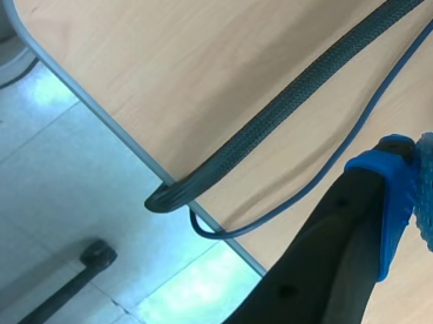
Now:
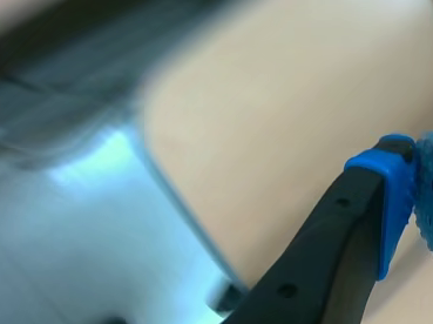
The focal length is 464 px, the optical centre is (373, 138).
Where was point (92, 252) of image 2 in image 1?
[58, 180]
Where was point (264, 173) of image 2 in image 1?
[171, 50]
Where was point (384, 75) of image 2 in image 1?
out of view
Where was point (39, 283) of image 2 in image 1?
[9, 214]
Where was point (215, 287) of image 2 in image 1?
hidden
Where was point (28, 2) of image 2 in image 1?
out of view
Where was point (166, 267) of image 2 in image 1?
[137, 187]
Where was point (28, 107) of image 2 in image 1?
out of view
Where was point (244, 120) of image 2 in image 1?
out of view
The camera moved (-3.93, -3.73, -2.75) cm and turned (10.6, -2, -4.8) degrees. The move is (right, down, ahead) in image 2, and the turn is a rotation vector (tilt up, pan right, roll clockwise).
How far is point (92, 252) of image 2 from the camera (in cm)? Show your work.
Match in image 1: (58, 180)
Lens distortion: too large to triangulate
Depth ≈ 102.4 cm
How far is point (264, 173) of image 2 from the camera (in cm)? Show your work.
Match in image 1: (171, 50)
Lens distortion: small
Corrected for the turn = (171, 50) rotated by (-10.6, 2, 4.8) degrees = (198, 122)
Disparity in x = 198 - 264 = -66 px
Pixels from centre = 198 - 373 = -175 px
Depth = (focal length × move right - pixels from centre × move ahead) / disparity = (464 × (-3.93) - (-175) × (-2.75)) / (-66) = (-1823.52 - 481.25) / (-66) = -2304.77 / (-66) = 34.9 cm
